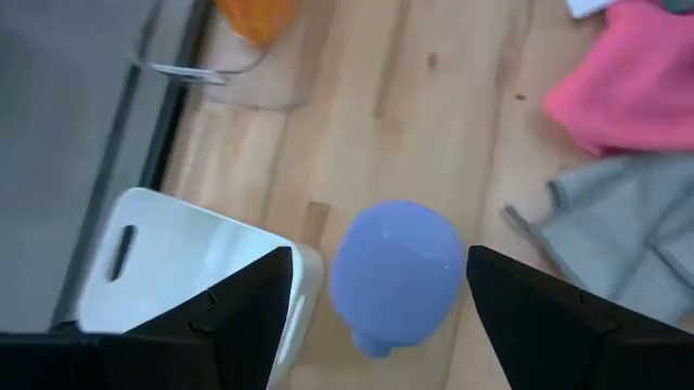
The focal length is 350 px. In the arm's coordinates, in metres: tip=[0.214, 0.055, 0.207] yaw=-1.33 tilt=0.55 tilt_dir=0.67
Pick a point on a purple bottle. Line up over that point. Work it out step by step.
Purple bottle: pixel (396, 272)
Spot straight below the gripper: (394, 257)
Gap right in the picture ~ 0.001 m
Gap up in the picture ~ -0.005 m
Picture right, in the arm's axes = (cos(yaw), sin(yaw)) = (cos(-1.33), sin(-1.33)) = (0.238, -0.971)
Picture up, in the arm's axes = (-sin(yaw), cos(yaw)) = (0.971, 0.238)
Move = gap right * picture right + gap up * picture up = 0.001 * (0.238, -0.971) + (-0.005) * (0.971, 0.238) = (-0.005, -0.002) m
Target = tip + move = (0.214, 0.055) + (-0.005, -0.002) = (0.209, 0.053) m
Length of the move = sqrt((-0.005)**2 + (-0.002)**2) = 0.005 m
Lined up before moving (within 0.02 m)? 0.005 < 0.02, so yes
